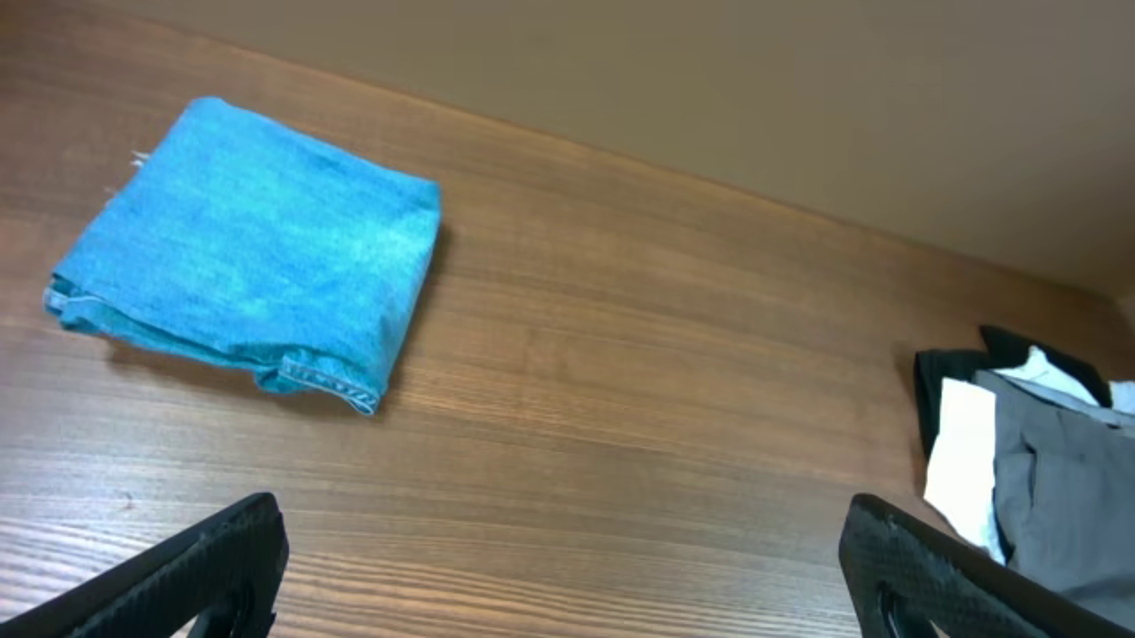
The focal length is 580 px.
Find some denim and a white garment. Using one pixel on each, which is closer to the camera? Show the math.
Denim: pixel (245, 264), depth ≈ 43.5 cm
White garment: pixel (960, 470), depth ≈ 59.0 cm
Depths: 43.5 < 59.0
Closer: denim
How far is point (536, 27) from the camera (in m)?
0.580
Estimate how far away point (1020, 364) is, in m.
0.707
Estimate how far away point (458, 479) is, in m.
0.452
